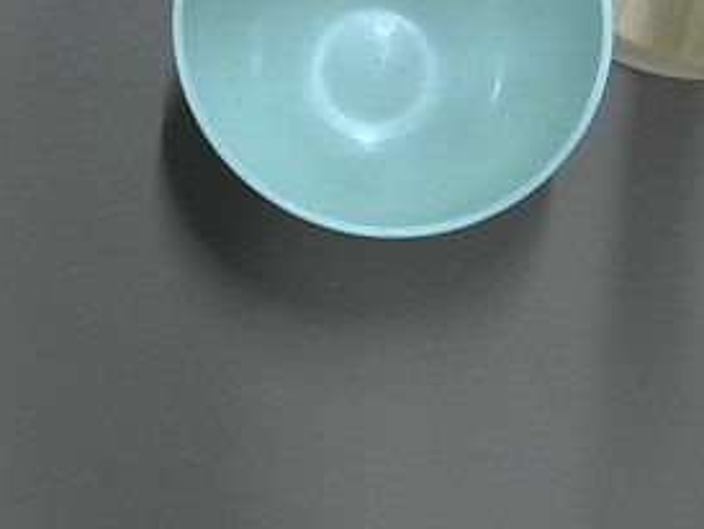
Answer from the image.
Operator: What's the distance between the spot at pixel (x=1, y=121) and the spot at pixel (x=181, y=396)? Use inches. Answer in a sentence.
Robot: The direct distance between the spot at pixel (x=1, y=121) and the spot at pixel (x=181, y=396) works out to 4.6 in.
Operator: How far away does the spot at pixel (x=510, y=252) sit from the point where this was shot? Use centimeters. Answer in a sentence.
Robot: Along the camera's viewing axis, the spot at pixel (x=510, y=252) is 42.0 cm out.
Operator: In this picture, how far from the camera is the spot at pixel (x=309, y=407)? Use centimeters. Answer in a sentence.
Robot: From the viewpoint of this photo, the spot at pixel (x=309, y=407) is 41.1 cm away.
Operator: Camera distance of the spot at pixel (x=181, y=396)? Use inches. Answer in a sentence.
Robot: The spot at pixel (x=181, y=396) appears at a camera distance of 16.1 in.
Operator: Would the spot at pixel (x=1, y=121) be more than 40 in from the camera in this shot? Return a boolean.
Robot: false
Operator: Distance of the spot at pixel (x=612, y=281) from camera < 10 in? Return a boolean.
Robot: false
